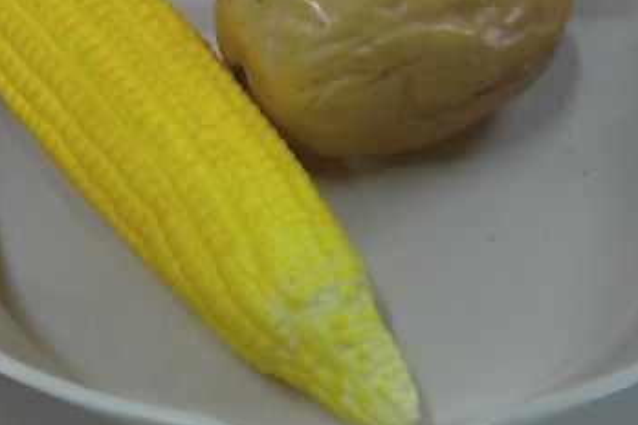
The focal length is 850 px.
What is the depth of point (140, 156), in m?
0.18
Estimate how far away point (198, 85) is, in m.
0.19
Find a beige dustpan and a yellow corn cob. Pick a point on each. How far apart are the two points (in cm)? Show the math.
Beige dustpan: at (583, 270), depth ≈ 20.7 cm
Yellow corn cob: at (143, 140), depth ≈ 18.5 cm
Difference in the image plane ≈ 10.7 cm
Depth difference = 20.7 - 18.5 = 2.2 cm
Straight-line distance = √(difference in the image plane² + depth difference²) = √(10.7² + 2.2²) = 10.9 cm
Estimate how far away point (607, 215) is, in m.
0.21
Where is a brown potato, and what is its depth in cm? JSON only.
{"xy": [400, 21], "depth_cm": 19.6}
